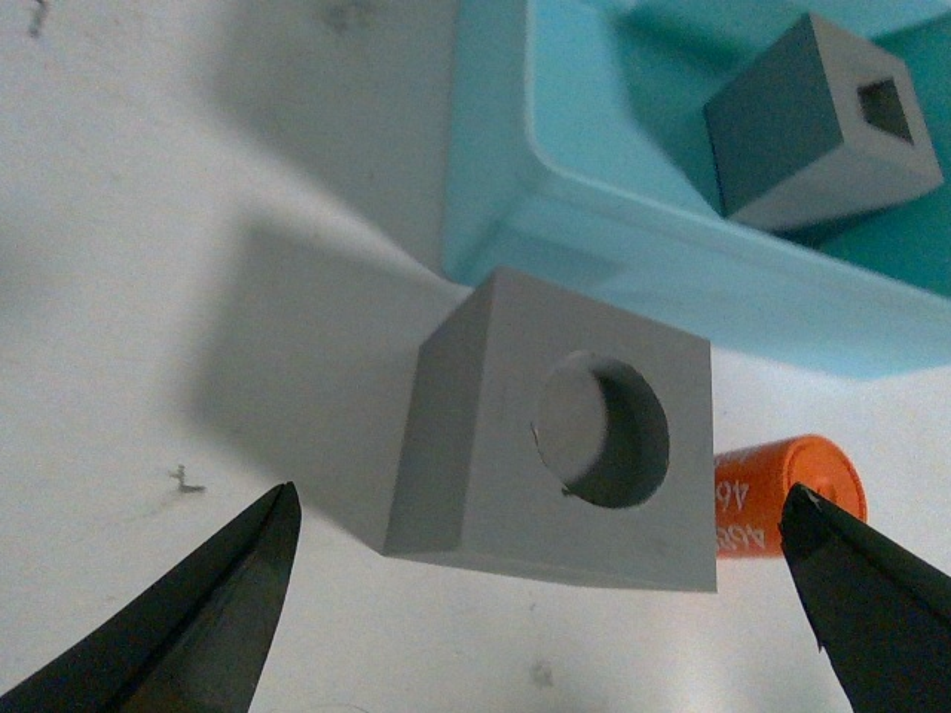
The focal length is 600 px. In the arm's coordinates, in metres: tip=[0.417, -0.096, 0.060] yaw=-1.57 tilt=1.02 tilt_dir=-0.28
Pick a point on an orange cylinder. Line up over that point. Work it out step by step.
Orange cylinder: at (771, 496)
Where the gripper would land: (333, 566)
Error right in the picture ≈ 0.143 m
Error up in the picture ≈ 0.026 m
Picture right, in the arm's axes = (cos(yaw), sin(yaw)) = (cos(-1.57), sin(-1.57)) = (0.001, -1.000)
Picture up, in the arm's axes = (-sin(yaw), cos(yaw)) = (1.000, 0.001)
Move = error right * picture right + error up * picture up = 0.143 * (0.001, -1.000) + 0.026 * (1.000, 0.001) = (0.026, -0.143) m
Target = tip + move = (0.417, -0.096) + (0.026, -0.143) = (0.443, -0.239) m
Distance to move = sqrt(0.026^2 + (-0.143)^2) = 0.145 m
Lined up before moving (within 0.02 m)? 0.145 >= 0.02, so no
